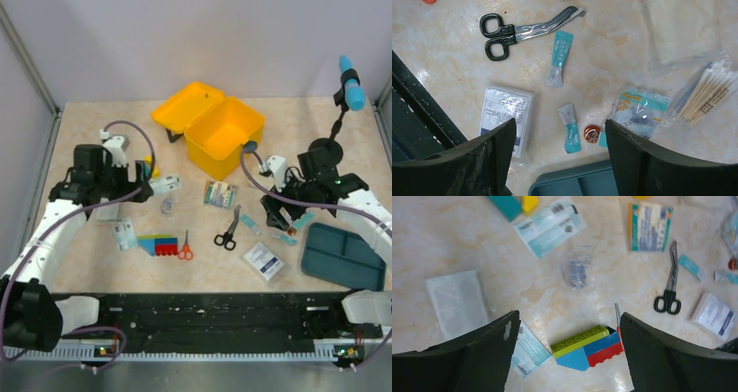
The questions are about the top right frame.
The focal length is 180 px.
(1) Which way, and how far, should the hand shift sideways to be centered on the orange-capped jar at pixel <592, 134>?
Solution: 1.7in to the right, roughly.
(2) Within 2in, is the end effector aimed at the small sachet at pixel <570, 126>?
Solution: No.
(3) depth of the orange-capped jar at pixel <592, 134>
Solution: It's roughly 10.0in from the lens.
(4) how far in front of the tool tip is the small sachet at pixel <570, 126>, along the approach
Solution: Around 2.2in forward.
